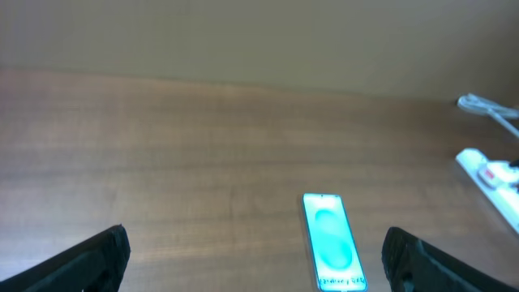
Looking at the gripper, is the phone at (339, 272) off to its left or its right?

right

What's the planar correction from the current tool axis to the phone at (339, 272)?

0.108 meters right / 0.239 meters down

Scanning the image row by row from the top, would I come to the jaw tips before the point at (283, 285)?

yes

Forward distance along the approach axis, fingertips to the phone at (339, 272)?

0.174 meters

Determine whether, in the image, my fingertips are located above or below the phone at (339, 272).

above

